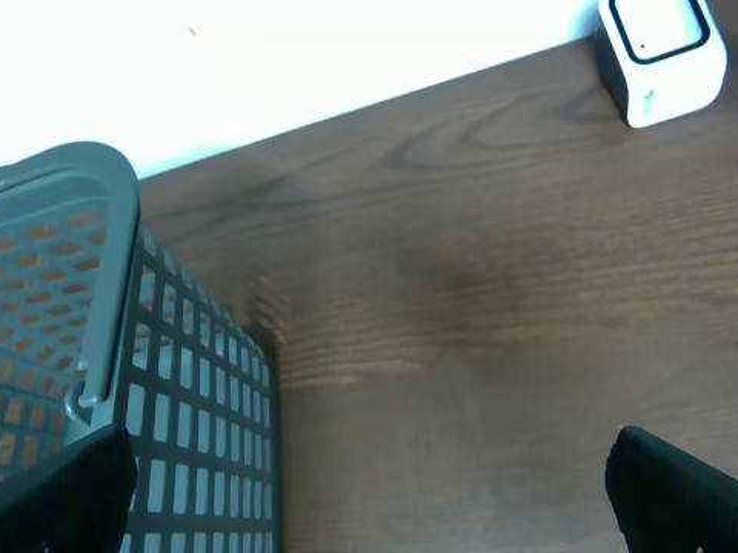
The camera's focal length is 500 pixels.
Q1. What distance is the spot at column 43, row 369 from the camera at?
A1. Approximately 50.5 centimeters.

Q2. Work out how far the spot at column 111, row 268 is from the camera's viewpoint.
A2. 25.3 centimeters or so.

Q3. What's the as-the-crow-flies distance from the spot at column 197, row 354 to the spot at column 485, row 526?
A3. My estimate is 26.6 centimeters.

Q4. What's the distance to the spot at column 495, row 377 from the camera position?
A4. About 45.3 centimeters from the camera.

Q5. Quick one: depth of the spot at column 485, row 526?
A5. That's 40.3 centimeters.

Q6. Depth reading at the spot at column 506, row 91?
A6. Looks like 59.5 centimeters.

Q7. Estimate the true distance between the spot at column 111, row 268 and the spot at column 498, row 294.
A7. Estimated: 34.8 centimeters.

